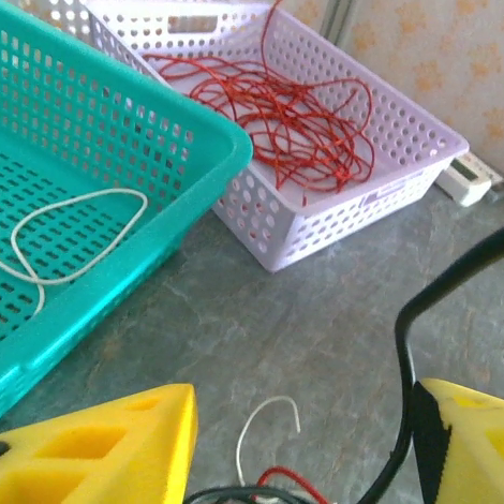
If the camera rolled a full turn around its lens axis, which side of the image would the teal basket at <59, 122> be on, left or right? left
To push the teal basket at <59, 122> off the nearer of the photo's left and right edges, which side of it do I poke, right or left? right
